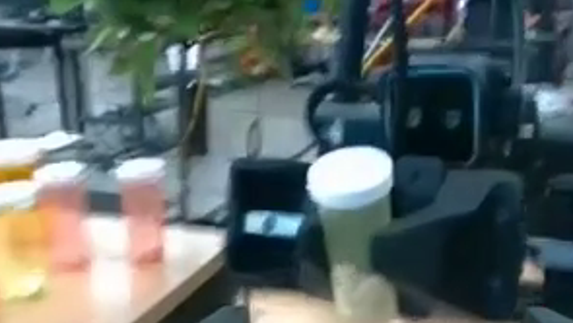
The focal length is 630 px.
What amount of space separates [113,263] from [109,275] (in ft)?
0.06

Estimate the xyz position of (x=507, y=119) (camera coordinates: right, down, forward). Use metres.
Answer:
(0.101, -0.019, 0.282)

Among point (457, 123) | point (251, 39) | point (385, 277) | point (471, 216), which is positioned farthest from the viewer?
point (251, 39)

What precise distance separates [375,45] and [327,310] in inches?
21.76

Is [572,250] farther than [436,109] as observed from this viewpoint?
No

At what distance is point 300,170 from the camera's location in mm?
297

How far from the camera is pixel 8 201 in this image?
1.118ft

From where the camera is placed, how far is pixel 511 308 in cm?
23.3

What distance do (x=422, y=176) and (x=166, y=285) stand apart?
186mm

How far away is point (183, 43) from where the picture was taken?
1.626 feet

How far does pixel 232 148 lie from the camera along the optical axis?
4.24 metres

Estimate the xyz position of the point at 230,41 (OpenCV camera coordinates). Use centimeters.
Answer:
(-4.3, -9.3, 51.0)

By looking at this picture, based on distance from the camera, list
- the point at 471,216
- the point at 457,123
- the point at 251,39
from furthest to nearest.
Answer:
the point at 251,39 > the point at 457,123 > the point at 471,216

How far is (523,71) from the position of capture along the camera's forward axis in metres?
0.30

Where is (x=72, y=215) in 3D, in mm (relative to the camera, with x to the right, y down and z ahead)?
(-132, 34, 397)

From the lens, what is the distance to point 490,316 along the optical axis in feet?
0.76

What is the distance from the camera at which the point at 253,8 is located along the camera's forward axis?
0.48 meters

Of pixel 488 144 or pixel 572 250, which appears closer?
pixel 572 250

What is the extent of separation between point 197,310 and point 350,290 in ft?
1.24

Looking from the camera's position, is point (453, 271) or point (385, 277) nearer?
point (385, 277)

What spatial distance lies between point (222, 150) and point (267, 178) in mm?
3963

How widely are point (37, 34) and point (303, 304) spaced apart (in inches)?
157.40

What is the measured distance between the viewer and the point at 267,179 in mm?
304
